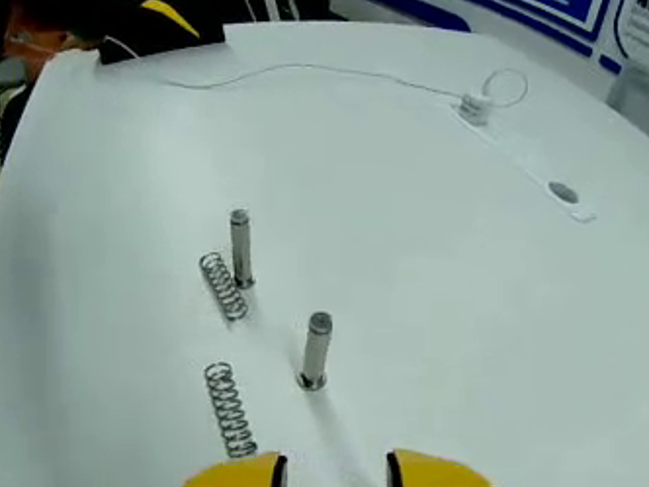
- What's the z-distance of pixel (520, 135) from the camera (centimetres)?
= 52.8
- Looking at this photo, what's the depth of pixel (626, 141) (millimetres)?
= 638
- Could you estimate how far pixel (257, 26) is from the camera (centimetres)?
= 77.4
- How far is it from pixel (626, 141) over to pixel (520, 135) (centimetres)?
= 33.8
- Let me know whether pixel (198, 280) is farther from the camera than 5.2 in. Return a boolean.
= true
